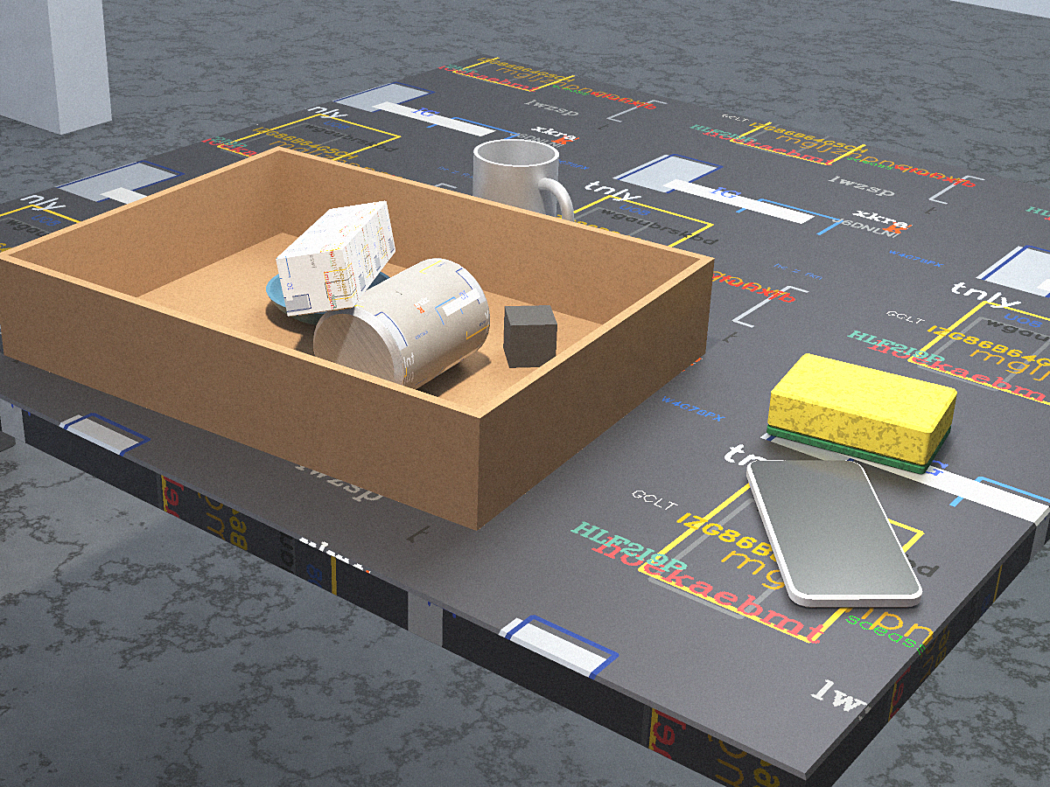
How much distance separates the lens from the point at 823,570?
903 millimetres

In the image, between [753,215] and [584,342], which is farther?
[753,215]

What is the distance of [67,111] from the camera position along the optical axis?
149.49 inches

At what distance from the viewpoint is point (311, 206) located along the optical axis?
131.7 cm

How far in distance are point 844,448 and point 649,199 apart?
0.479 meters

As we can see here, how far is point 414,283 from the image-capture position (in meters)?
1.074

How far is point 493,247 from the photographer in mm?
1231

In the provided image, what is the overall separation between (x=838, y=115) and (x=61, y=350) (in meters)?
3.360

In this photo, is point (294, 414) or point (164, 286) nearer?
point (294, 414)

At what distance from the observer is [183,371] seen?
103.1 cm

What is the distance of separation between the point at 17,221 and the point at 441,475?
0.593 metres

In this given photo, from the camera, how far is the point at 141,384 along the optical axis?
1.059 m

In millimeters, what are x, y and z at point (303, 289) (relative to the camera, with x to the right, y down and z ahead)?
(-142, -67, 1027)

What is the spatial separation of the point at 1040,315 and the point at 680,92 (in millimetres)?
3153

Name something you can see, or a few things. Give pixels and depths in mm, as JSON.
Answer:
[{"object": "phone", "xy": [831, 535], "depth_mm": 937}, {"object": "block", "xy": [529, 336], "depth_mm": 1122}]

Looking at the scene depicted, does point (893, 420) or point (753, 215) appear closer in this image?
point (893, 420)

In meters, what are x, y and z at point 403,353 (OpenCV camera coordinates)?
(-0.078, -0.026, 1.032)

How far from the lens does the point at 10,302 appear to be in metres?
1.101
